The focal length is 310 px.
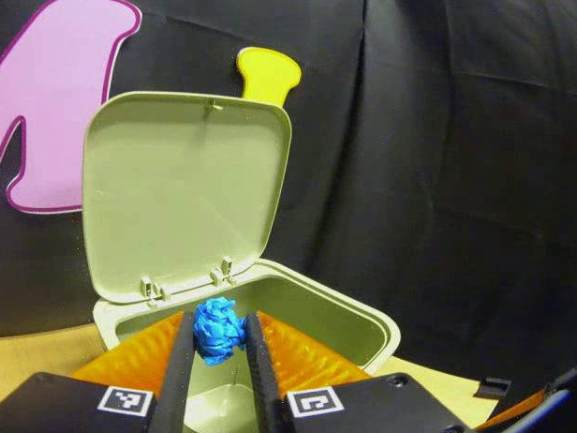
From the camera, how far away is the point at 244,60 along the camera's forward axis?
0.416 metres

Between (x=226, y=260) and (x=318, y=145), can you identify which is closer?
(x=226, y=260)

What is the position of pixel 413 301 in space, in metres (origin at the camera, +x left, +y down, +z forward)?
(-0.386, 0.292, 0.818)

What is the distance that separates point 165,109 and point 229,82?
27.6cm

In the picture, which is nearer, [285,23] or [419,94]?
[285,23]

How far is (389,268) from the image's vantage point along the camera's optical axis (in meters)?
0.852

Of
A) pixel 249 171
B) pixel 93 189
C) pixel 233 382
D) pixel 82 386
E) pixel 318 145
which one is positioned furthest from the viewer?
pixel 318 145

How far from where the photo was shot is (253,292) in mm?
310

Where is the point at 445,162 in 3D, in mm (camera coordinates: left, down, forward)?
(-454, -151, 756)

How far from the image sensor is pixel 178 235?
0.751 feet

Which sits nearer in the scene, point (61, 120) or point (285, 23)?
point (61, 120)

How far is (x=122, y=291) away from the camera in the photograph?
8.14 inches

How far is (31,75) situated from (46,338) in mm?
464

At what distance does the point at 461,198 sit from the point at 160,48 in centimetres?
81.1

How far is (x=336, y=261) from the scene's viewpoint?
35.87 inches

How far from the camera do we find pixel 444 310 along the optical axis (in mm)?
801

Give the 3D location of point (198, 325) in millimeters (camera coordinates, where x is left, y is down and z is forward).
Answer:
(41, 62, 133)

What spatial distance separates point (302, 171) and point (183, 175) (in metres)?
0.491

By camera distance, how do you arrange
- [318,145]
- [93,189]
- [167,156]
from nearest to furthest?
[93,189] → [167,156] → [318,145]

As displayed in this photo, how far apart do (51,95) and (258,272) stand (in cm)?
30.8

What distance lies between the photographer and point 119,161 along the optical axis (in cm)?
16.9

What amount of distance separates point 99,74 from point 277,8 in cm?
38.3

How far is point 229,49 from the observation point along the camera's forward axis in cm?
38.5
